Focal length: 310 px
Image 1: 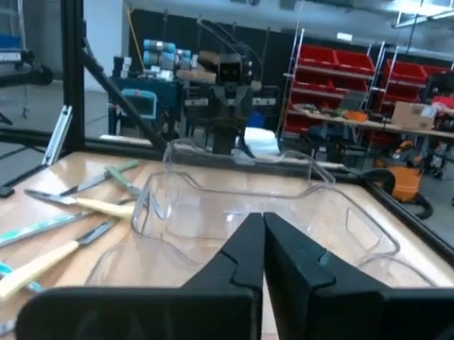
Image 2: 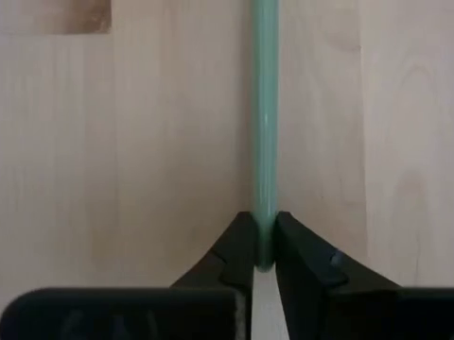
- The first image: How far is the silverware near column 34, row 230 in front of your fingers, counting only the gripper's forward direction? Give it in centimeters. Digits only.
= 24.8
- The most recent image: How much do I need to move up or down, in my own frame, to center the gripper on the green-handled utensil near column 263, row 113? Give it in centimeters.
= up by 3.6
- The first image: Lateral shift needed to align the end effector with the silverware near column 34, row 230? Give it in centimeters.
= left by 26.9
